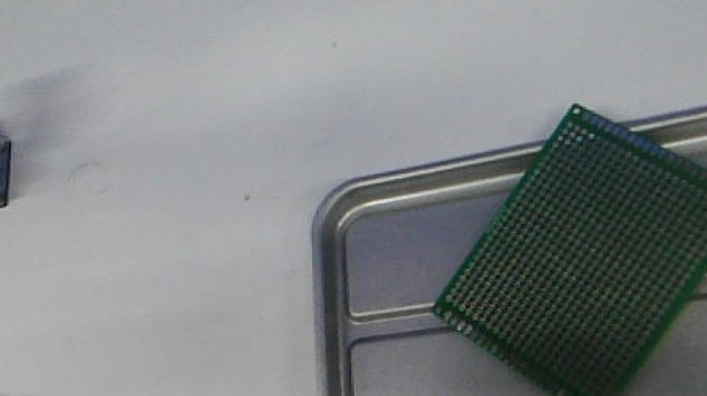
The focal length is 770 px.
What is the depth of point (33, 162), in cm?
33.8
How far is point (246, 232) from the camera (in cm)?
28.9
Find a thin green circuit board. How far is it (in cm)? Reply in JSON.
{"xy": [604, 241], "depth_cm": 23.7}
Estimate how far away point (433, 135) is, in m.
0.276
